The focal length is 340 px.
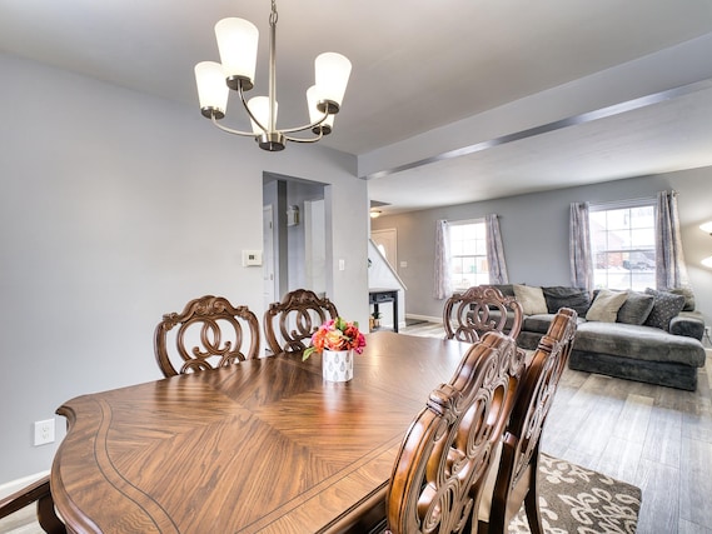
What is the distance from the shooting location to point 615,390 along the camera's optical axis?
11.0 feet

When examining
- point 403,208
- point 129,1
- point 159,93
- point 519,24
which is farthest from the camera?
point 403,208

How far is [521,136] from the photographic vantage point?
2.51 m

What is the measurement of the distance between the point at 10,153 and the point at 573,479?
3.54 metres

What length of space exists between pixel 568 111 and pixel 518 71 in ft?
1.47

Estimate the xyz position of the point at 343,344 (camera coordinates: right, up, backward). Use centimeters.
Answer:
(-5, -29, -127)

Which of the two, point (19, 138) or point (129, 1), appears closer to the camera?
point (129, 1)

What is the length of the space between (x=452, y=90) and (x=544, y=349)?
192 centimetres

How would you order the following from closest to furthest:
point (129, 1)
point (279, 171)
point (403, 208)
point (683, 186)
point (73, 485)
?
point (73, 485), point (129, 1), point (279, 171), point (683, 186), point (403, 208)

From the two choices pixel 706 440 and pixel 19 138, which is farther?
pixel 706 440

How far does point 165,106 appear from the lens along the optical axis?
2196 millimetres

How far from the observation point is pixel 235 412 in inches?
39.4

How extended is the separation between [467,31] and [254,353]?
1895mm

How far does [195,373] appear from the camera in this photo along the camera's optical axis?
4.43 ft

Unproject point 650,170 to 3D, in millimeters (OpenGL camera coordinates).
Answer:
(3726, 1228, -4477)

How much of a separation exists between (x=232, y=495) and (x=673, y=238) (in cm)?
576

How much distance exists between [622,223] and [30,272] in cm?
647

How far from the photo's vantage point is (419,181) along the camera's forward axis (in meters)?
4.83

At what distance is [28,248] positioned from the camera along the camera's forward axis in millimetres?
1707

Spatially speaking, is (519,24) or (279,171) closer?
(519,24)

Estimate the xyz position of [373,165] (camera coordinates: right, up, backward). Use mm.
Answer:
(165, 1014, -3367)

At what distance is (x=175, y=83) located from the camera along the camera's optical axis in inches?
79.0

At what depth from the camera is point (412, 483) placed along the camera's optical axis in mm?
492
